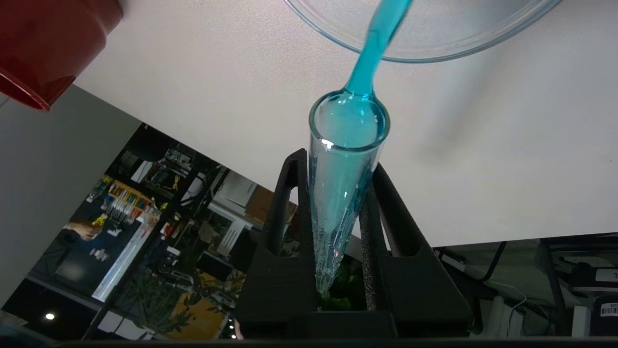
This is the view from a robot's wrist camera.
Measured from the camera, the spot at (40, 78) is 7.5in away.
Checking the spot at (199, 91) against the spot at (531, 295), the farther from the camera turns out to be the spot at (531, 295).
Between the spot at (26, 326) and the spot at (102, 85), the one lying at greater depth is the spot at (26, 326).
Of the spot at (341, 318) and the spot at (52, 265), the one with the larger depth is the spot at (52, 265).
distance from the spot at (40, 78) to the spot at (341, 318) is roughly 9.1in
